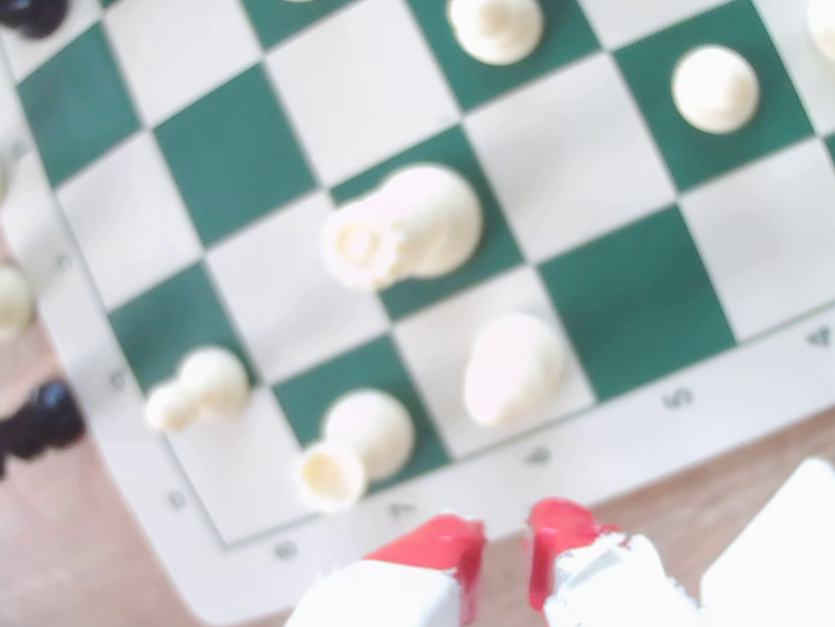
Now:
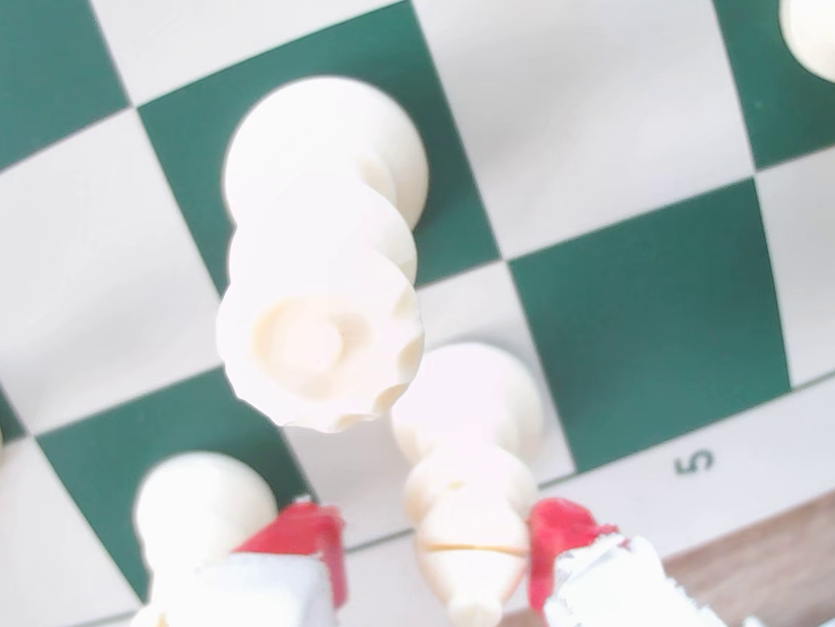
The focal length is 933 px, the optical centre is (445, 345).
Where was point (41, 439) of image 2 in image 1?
[273, 387]
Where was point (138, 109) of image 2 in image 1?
[329, 190]
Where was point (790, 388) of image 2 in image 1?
[736, 342]
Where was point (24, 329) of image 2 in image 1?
[266, 316]
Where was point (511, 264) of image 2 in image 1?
[535, 266]
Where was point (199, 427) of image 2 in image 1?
[366, 372]
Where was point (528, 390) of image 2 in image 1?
[554, 344]
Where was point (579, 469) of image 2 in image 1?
[596, 400]
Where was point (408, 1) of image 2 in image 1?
[460, 123]
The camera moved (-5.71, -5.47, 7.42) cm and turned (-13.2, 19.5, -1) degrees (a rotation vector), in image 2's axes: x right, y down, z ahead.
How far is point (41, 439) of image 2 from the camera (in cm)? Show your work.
In image 1: (273, 387)
Lens distortion: too large to triangulate
Depth by eye ≈ 12.4 cm
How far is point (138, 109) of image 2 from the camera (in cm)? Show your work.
In image 1: (329, 190)
Lens distortion: too large to triangulate
Depth by eye ≈ 10.5 cm
